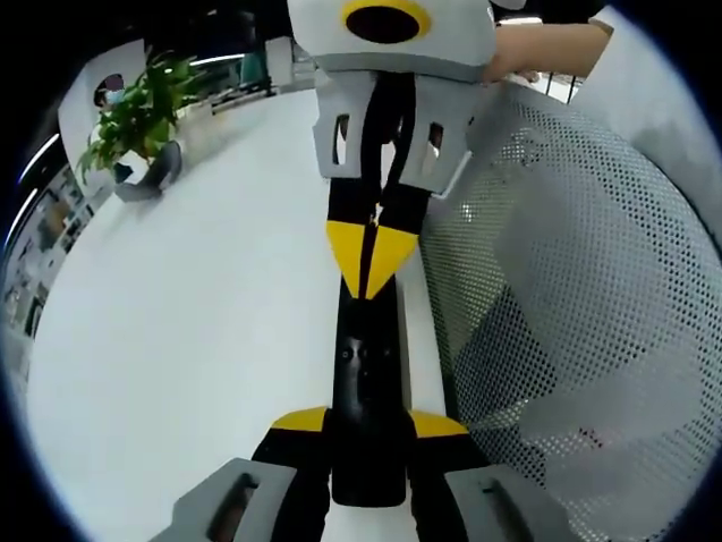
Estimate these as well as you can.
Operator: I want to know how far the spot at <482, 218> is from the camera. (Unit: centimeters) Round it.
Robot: The spot at <482, 218> sits about 17 centimeters away.
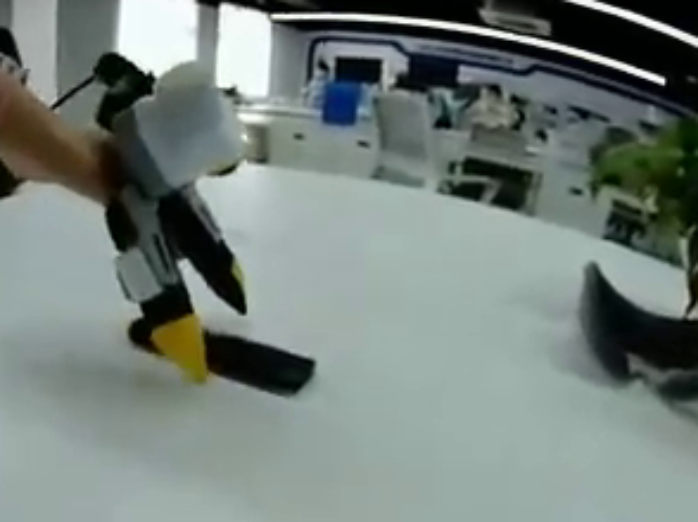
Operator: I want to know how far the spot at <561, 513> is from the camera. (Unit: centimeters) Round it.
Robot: The spot at <561, 513> sits about 25 centimeters away.
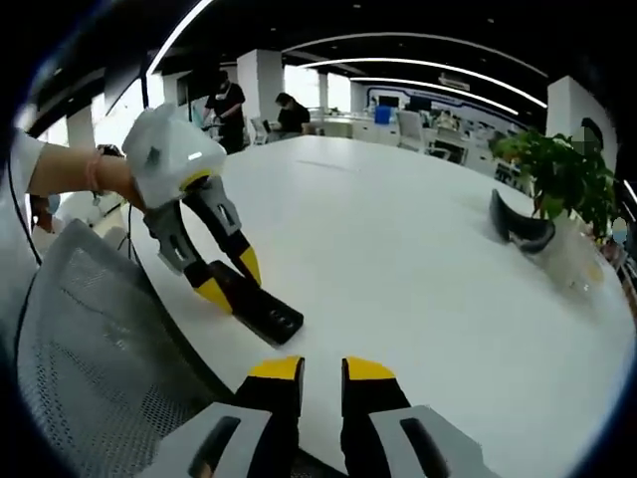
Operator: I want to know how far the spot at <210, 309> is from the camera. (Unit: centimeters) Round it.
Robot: The spot at <210, 309> sits about 21 centimeters away.
